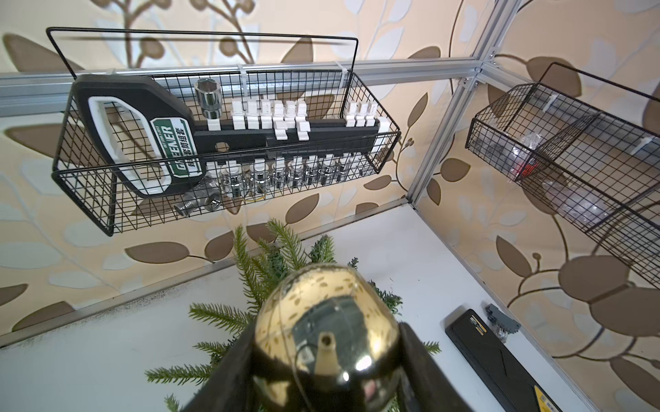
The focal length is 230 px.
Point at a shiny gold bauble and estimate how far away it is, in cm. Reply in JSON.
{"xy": [327, 321], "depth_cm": 7.3}
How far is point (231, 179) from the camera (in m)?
0.287
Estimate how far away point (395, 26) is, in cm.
41.6
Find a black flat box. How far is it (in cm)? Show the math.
Location: (492, 356)
Opposite edges: (483, 382), (514, 356)
Apparent span = sqrt((514 - 483)^2 + (382 - 356)^2) = 40 px
Physical span ≈ 9.0 cm
Depth = focal length * physical span / apparent span = 230 * 9.0 / 40 = 51.8 cm
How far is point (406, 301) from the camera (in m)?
0.576
